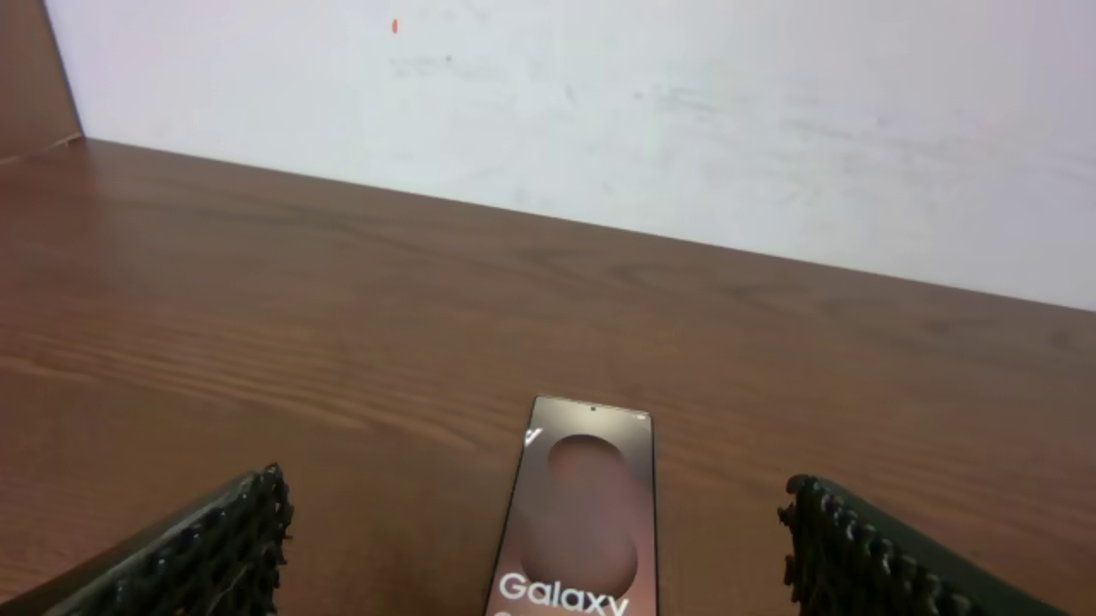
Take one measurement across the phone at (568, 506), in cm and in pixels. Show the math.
Actual size ≈ 7.9 cm
Edges: (509, 506), (655, 506)
Apparent size = 655 - 509 = 146 px
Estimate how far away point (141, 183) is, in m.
0.528
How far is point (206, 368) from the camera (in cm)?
33.7
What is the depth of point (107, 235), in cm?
44.5
